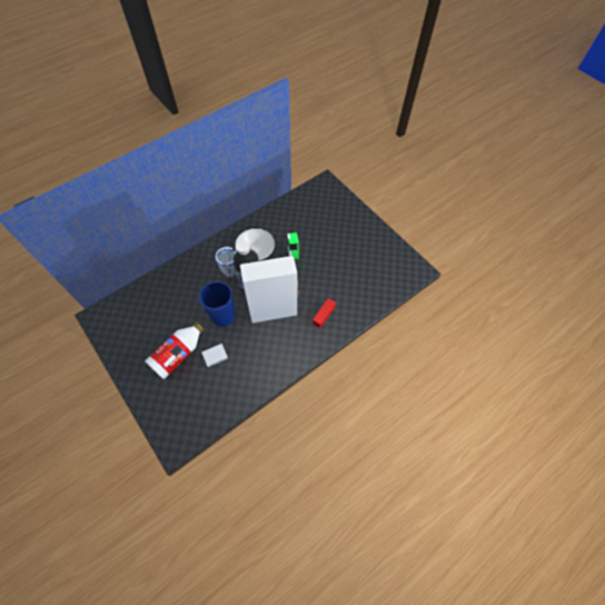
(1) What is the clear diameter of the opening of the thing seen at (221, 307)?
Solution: 0.076 m.
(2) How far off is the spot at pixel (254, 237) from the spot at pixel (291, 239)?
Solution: 0.144 m.
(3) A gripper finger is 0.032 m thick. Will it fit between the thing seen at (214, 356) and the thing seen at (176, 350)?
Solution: No.
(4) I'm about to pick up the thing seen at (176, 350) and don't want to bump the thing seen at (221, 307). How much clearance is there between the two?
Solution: 0.033 m.
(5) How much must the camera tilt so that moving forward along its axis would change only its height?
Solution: 29 deg.
